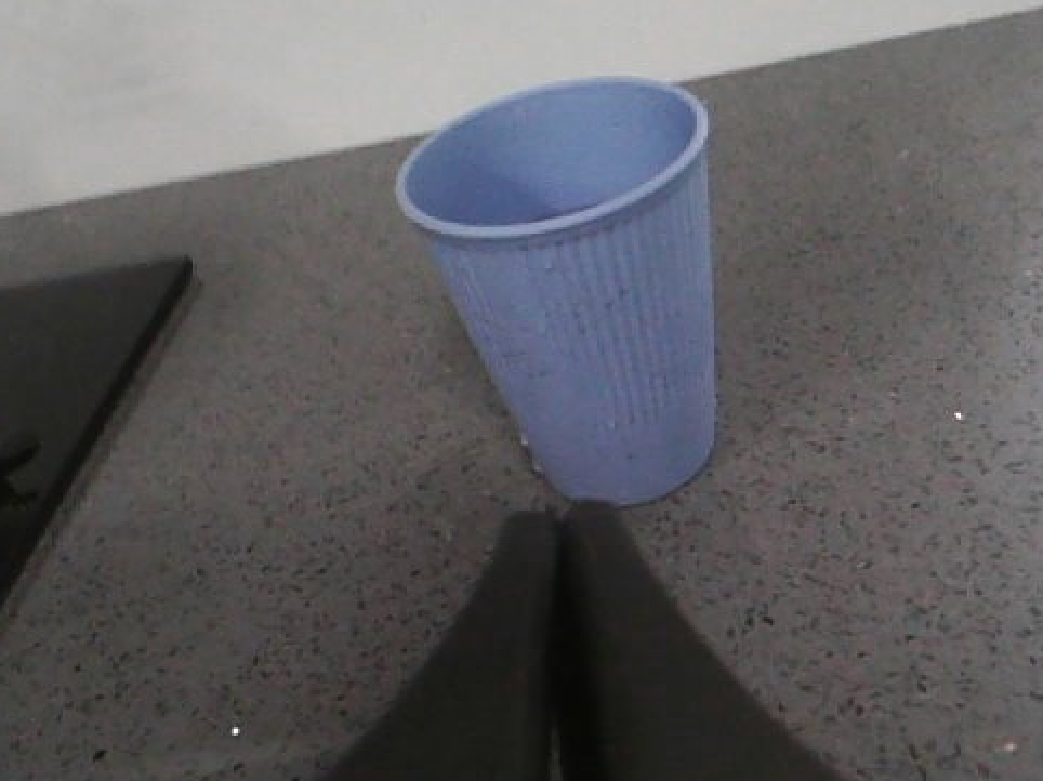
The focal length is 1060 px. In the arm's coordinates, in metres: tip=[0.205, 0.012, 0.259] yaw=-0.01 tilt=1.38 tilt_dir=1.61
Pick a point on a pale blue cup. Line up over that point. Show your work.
Pale blue cup: at (574, 288)
Where the gripper would land: below the picture
Offset right in the picture ≈ -0.008 m
Offset up in the picture ≈ 0.131 m
Picture right, in the arm's axes = (cos(yaw), sin(yaw)) = (cos(-0.01), sin(-0.01)) = (1.000, -0.010)
Picture up, in the arm's axes = (-sin(yaw), cos(yaw)) = (0.010, 1.000)
Move = offset right × picture right + offset up × picture up = -0.008 × (1.000, -0.010) + 0.131 × (0.010, 1.000) = (-0.007, 0.131) m
Goal = tip + move = (0.205, 0.012) + (-0.007, 0.131) = (0.198, 0.143) m
Length of the move = √((-0.007)² + 0.131²) = 0.131 m
Lined up to begin with (within 0.02 m)? 0.131 ≥ 0.02, so no
